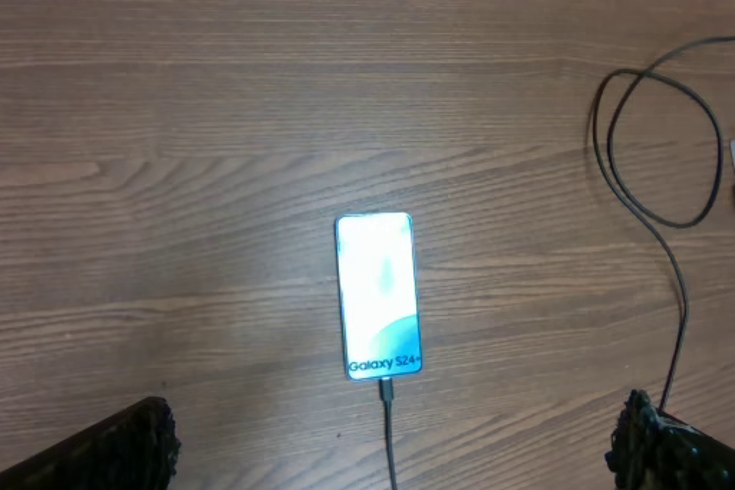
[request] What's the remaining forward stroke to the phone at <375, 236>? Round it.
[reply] 35 cm
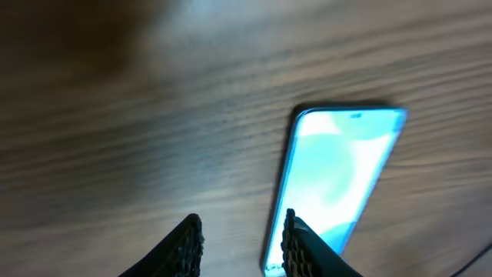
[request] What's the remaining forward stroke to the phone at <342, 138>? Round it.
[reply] 6 cm
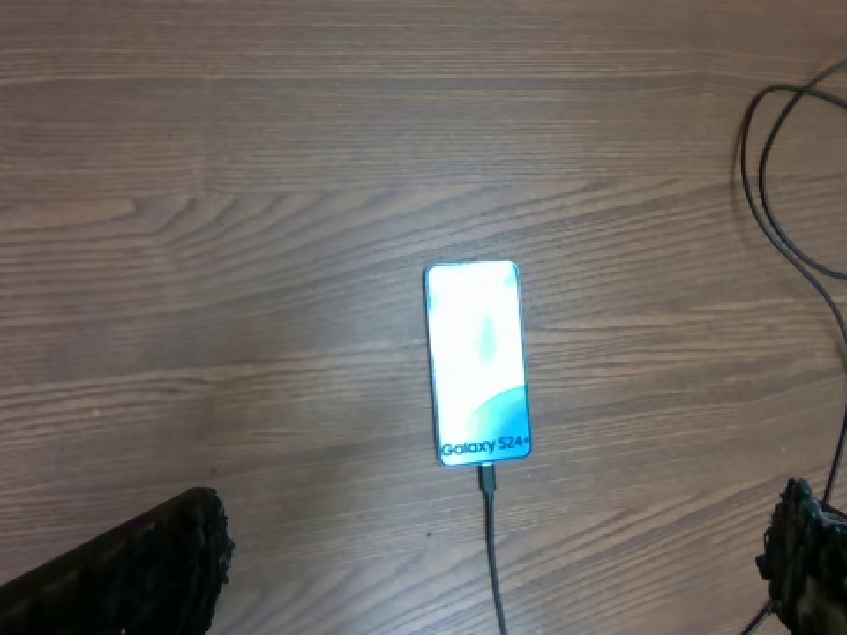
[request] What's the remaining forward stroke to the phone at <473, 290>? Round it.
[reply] 35 cm
